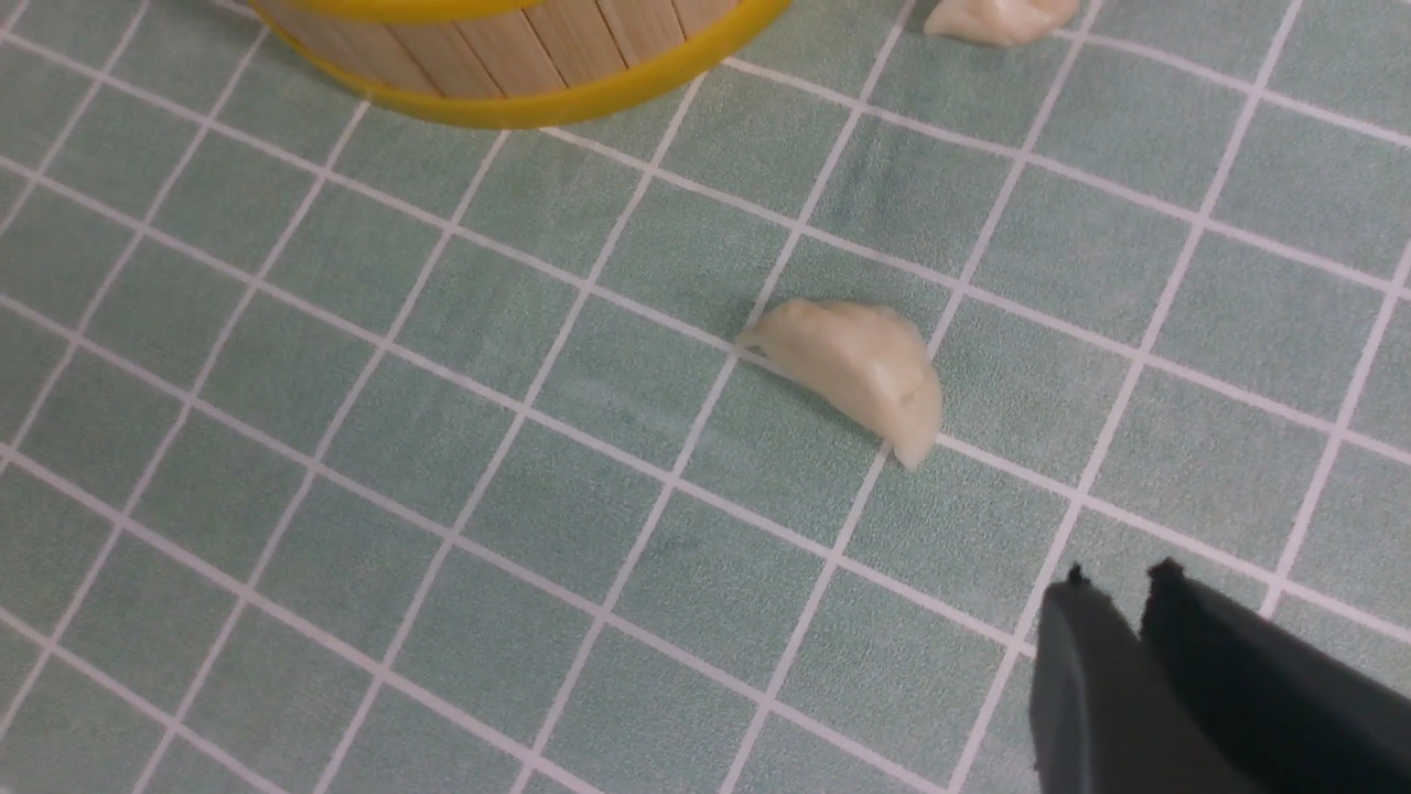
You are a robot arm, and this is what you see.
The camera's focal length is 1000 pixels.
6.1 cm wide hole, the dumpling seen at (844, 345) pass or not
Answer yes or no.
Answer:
yes
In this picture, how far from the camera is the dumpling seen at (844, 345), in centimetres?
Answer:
24.2
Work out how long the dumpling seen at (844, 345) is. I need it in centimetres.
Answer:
5.0
